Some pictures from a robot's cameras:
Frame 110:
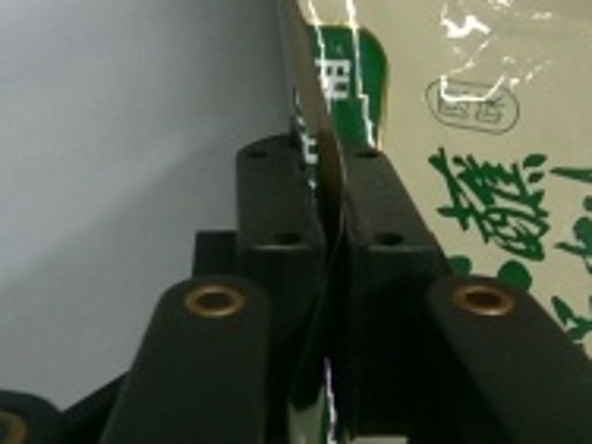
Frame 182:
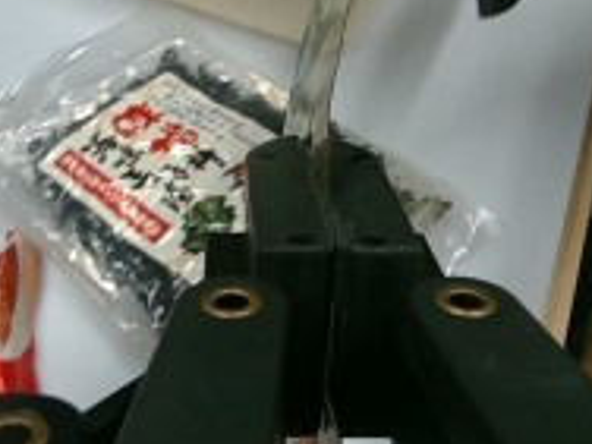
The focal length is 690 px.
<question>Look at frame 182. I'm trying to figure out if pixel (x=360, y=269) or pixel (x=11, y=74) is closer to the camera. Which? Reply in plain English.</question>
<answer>Pixel (x=360, y=269) and pixel (x=11, y=74) differ in depth, and the closer of them is pixel (x=360, y=269).</answer>
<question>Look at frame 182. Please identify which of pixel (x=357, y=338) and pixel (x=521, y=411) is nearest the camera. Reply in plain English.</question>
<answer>Of pixel (x=357, y=338) and pixel (x=521, y=411), the lower depth value goes to pixel (x=521, y=411).</answer>
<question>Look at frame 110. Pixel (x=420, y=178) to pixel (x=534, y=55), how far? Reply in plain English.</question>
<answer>Between pixel (x=420, y=178) and pixel (x=534, y=55), the distance is 3.7 cm.</answer>
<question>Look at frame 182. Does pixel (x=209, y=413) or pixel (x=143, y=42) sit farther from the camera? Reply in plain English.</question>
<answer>For pixel (x=209, y=413) versus pixel (x=143, y=42), the deeper object is pixel (x=143, y=42).</answer>
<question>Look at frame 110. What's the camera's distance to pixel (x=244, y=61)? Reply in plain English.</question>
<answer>The depth at pixel (x=244, y=61) is 11.8 cm.</answer>
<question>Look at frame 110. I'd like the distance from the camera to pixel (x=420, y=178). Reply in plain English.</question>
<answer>The distance between the lens and pixel (x=420, y=178) is 10.6 cm.</answer>
